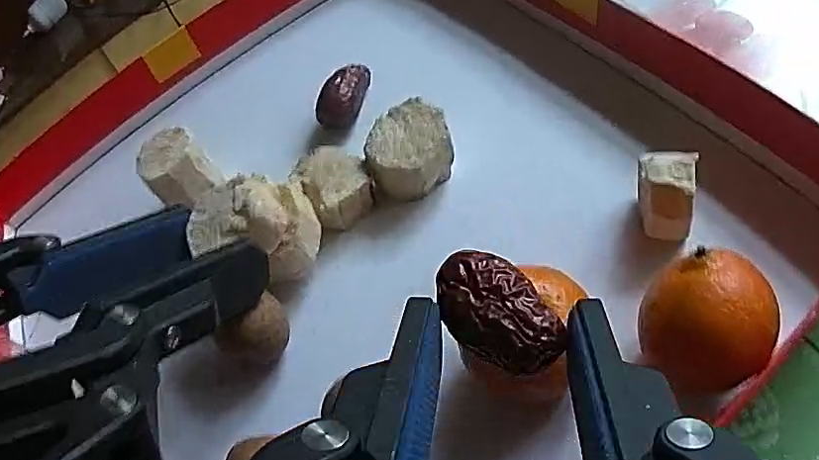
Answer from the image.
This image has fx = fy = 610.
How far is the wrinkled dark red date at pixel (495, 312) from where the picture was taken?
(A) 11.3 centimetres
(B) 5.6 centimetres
(A) 11.3 centimetres
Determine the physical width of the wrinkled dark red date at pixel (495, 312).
1.8 centimetres
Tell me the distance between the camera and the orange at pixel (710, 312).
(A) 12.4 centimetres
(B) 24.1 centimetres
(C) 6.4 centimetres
(A) 12.4 centimetres
